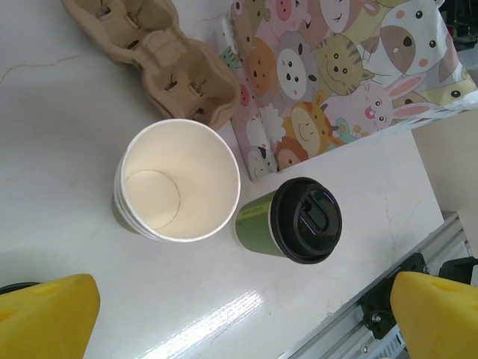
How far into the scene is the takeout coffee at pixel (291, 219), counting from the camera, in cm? 27.4 cm.
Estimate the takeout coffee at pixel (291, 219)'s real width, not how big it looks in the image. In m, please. 0.116 m.
